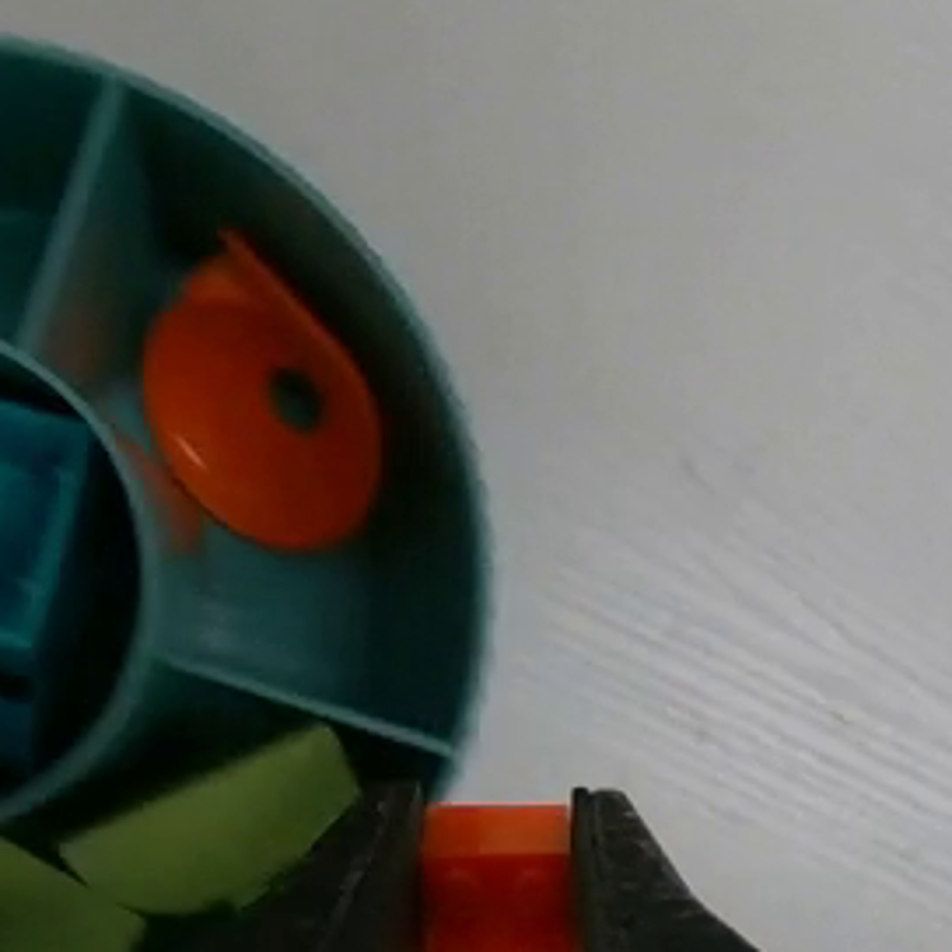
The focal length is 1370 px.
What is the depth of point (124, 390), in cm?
22.9
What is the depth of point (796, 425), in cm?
29.8
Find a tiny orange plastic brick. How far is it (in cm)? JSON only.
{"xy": [260, 404], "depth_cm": 23.2}
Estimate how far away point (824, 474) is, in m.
0.30
